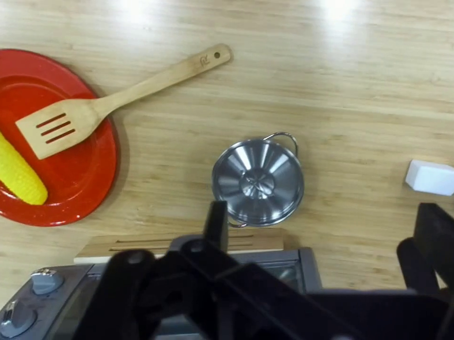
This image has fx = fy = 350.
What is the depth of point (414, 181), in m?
0.472
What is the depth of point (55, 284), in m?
0.436
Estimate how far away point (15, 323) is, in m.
0.380
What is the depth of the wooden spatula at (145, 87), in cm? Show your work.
Actual size: about 29.7 cm
Edges: (27, 140), (229, 50)
Apparent size = sqrt((229 - 27)^2 + (140 - 50)^2) = 221 px
Depth = focal length * actual size / apparent size = 350 * 29.7 / 221 = 47.0 cm
